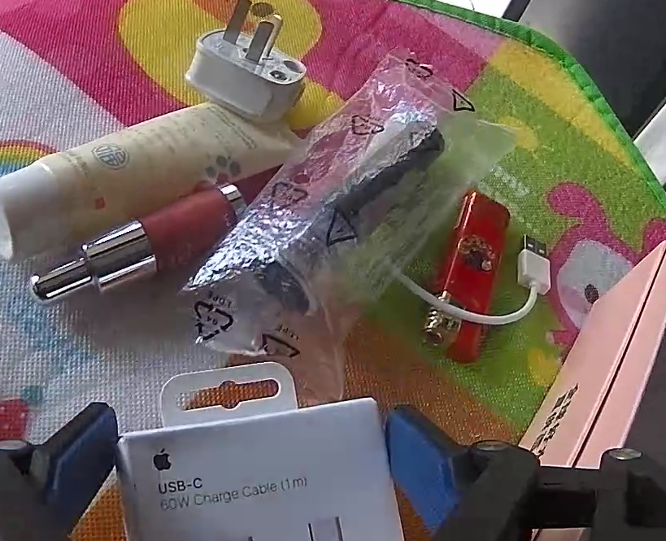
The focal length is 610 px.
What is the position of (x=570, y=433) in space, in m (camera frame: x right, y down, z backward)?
(0.074, 0.049, -0.171)

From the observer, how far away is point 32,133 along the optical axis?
0.211 m

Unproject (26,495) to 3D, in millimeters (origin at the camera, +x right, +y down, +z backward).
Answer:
(-43, 33, -74)

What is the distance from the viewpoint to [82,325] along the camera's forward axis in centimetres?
18.2

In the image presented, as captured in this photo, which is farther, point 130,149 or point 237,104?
point 237,104

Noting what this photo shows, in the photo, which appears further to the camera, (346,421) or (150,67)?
(150,67)

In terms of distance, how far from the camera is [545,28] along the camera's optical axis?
3.760 ft

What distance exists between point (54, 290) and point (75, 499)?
0.302ft

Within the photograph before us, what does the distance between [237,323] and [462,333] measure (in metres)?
0.085

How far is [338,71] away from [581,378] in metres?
0.190

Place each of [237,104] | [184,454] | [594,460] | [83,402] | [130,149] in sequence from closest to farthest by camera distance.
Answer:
[184,454]
[594,460]
[83,402]
[130,149]
[237,104]

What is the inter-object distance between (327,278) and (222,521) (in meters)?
0.095

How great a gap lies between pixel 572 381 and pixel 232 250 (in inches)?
5.17

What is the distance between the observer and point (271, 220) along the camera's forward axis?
193 mm

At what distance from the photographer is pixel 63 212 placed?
17.4cm

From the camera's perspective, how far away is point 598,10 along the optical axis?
102.9cm

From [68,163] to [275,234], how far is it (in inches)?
2.79

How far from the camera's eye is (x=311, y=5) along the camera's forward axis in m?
0.320

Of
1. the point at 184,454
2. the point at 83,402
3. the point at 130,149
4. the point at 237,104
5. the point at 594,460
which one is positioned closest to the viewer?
the point at 184,454

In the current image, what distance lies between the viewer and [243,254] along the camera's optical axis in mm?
191

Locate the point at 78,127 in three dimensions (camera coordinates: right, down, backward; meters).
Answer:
(-0.100, -0.058, -0.221)

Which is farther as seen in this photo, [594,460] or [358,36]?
[358,36]

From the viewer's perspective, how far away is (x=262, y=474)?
0.122 m
